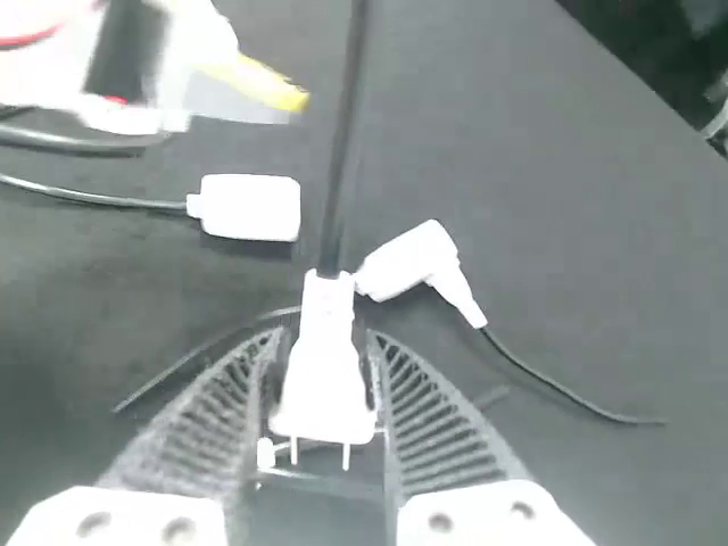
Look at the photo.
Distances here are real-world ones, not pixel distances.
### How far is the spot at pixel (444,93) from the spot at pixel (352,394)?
28.1cm

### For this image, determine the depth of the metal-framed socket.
not in this picture

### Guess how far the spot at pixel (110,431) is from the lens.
23.0cm

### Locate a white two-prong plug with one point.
(328,381)

